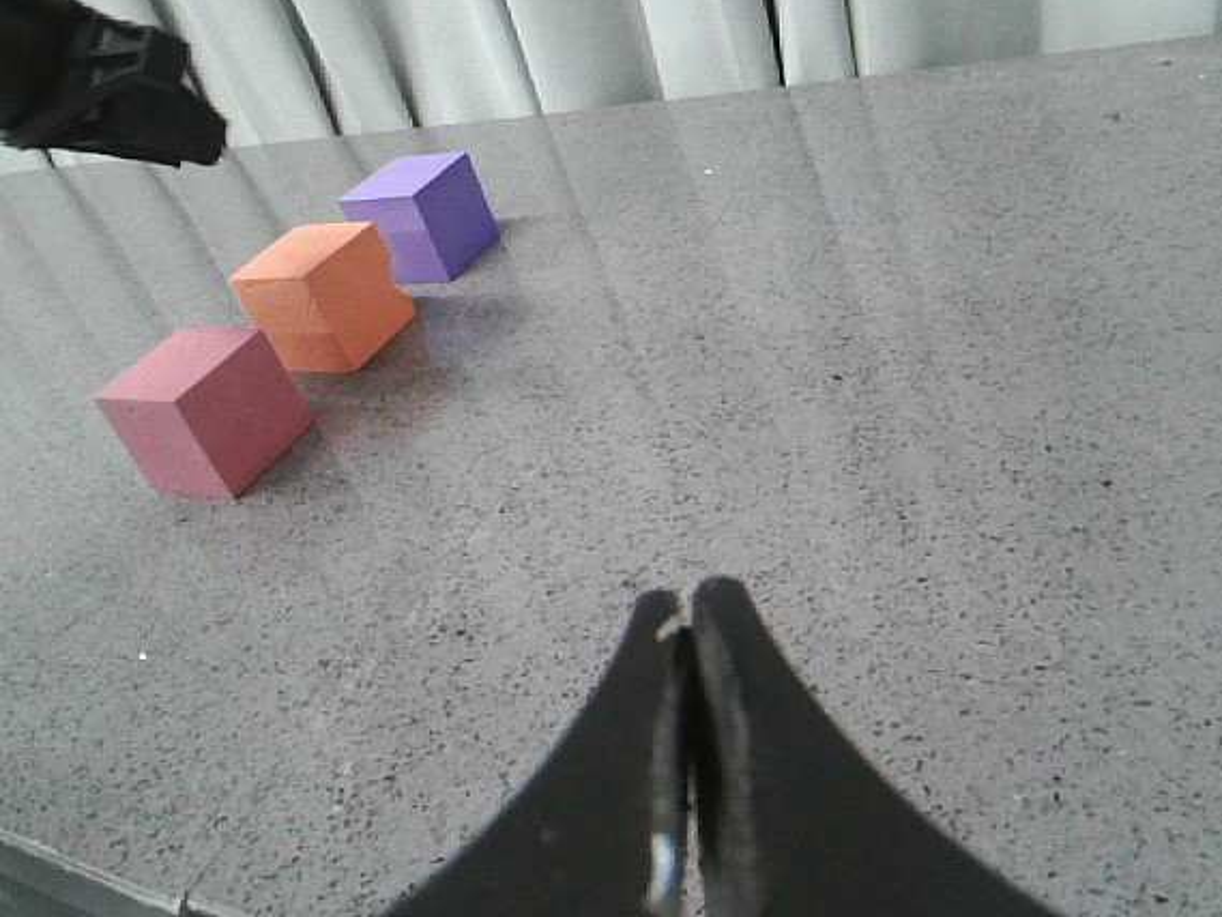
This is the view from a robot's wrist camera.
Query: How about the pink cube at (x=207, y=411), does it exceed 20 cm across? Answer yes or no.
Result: no
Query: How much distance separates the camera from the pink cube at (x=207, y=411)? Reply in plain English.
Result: The pink cube at (x=207, y=411) sits 48.1 cm from the camera.
